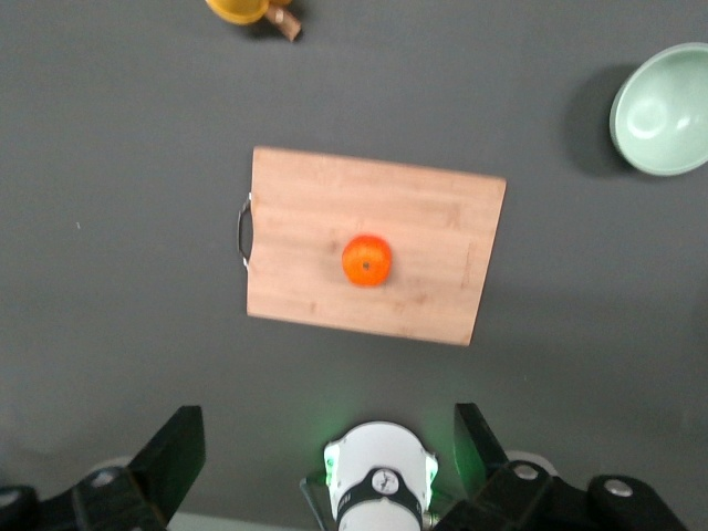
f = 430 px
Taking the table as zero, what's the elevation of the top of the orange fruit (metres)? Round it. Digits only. 0.06
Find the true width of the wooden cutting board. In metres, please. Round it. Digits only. 0.32
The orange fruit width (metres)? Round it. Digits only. 0.06
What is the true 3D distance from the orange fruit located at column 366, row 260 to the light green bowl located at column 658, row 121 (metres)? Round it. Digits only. 0.39
